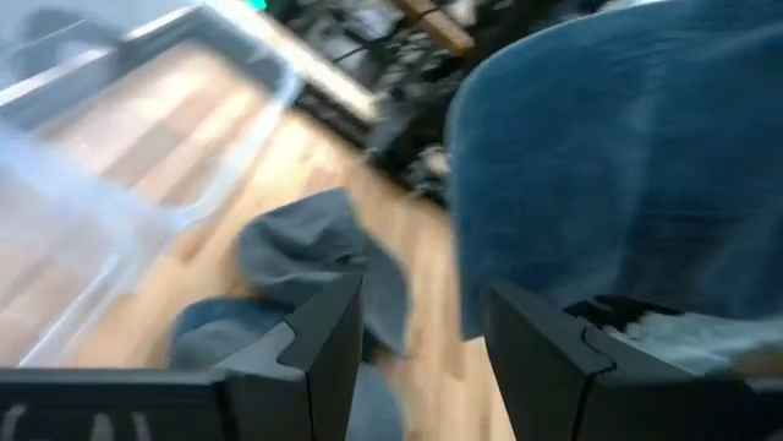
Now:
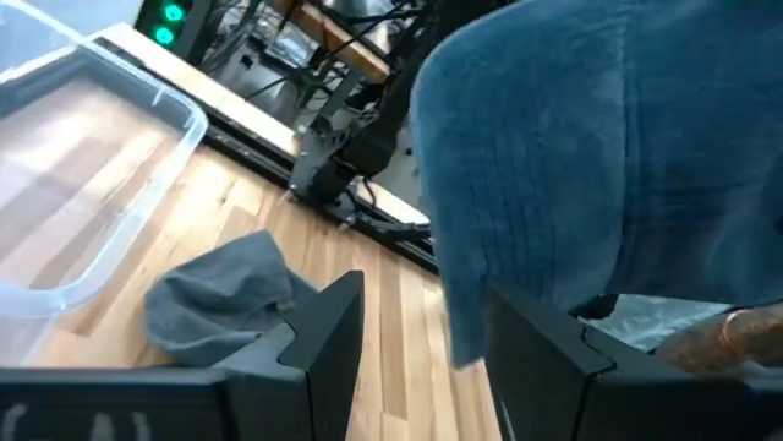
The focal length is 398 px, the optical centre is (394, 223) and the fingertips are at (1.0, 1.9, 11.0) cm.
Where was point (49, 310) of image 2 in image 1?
[173, 225]
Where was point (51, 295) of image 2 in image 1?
[176, 213]
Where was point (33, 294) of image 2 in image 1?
[161, 211]
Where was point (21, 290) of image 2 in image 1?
[150, 207]
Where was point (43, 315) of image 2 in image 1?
[168, 229]
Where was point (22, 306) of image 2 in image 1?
[150, 220]
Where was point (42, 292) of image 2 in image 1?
[167, 210]
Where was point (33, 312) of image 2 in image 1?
[160, 226]
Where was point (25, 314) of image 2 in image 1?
[152, 227]
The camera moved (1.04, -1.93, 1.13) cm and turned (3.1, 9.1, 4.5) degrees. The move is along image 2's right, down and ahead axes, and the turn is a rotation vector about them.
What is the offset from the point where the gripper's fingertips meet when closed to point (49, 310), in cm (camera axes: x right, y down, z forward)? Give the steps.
In image 1: (173, 225)
Lens distortion: small
With the camera's turn undone = (173, 225) rotated by (-3.1, -9.1, -4.5) degrees = (82, 270)
Parallax in y = 270 - 310 = -40 px
Pixels from centre = 270 - 223 = 47 px
Depth = (focal length * move down - pixels from centre * move ahead) / parallax = (398 * (-1.93) - 47 * 1.13) / (-40) = (-768.14 - 53.11) / (-40) = -821.25 / (-40) = 20.5 cm
Right of the camera ~ -18.0 cm
Down from the camera ~ 4.5 cm
Offset = (right, down, depth) - fingertips = (-18.0, 4.5, 20.5) - (1.0, 1.9, 11.0) = (-19.0, 2.6, 9.5) cm
Is that point where the fingertips would close? no
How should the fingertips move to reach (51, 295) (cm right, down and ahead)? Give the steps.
In image 1: (176, 213)
Lens distortion: small
With the camera's turn undone = (176, 213) rotated by (-3.1, -9.1, -4.5) degrees = (86, 256)
Parallax in y = 256 - 295 = -39 px
Pixels from centre = 256 - 223 = 33 px
Depth = (focal length * move down - pixels from centre * move ahead) / parallax = (398 * (-1.93) - 33 * 1.13) / (-39) = (-768.14 - 37.29) / (-39) = -805.43 / (-39) = 20.7 cm
Right of the camera ~ -18.1 cm
Down from the camera ~ 3.8 cm
Offset = (right, down, depth) - fingertips = (-18.1, 3.8, 20.7) - (1.0, 1.9, 11.0) = (-19.1, 1.9, 9.7) cm
Is that point where the fingertips would close? no
